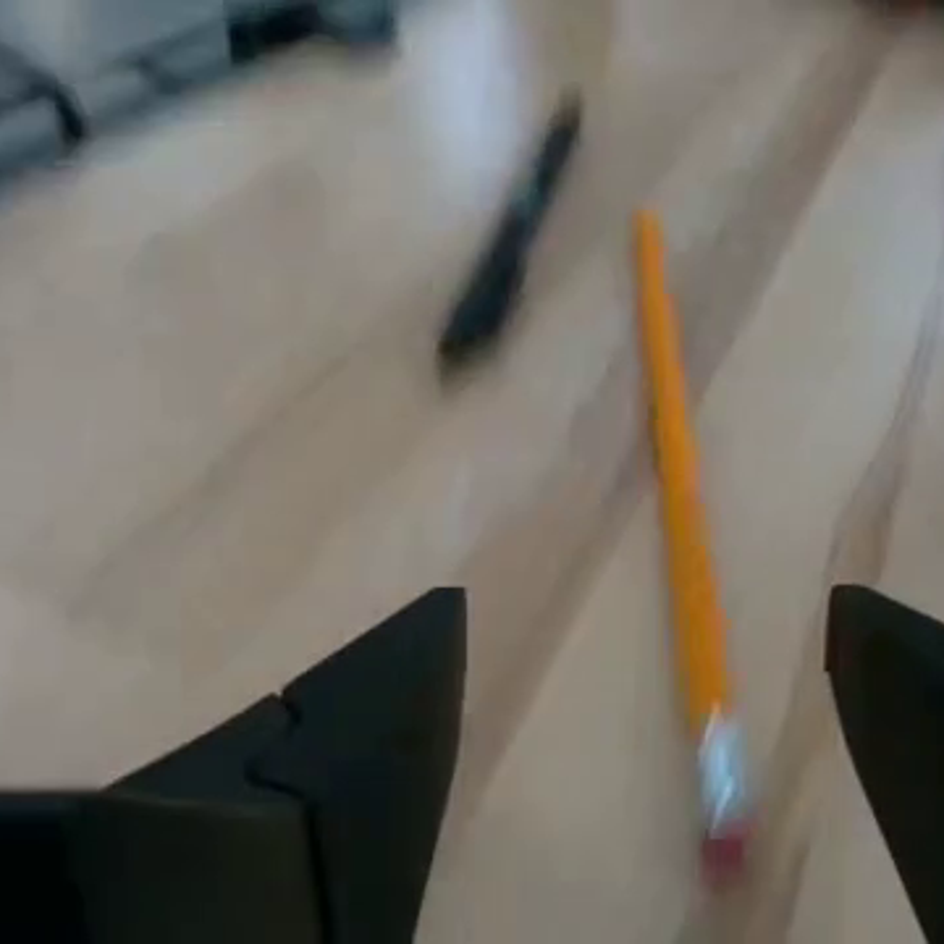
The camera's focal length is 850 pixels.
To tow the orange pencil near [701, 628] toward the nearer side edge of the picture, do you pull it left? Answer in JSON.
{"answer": "no"}
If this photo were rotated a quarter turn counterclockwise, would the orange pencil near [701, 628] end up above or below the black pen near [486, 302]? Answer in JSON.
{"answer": "above"}
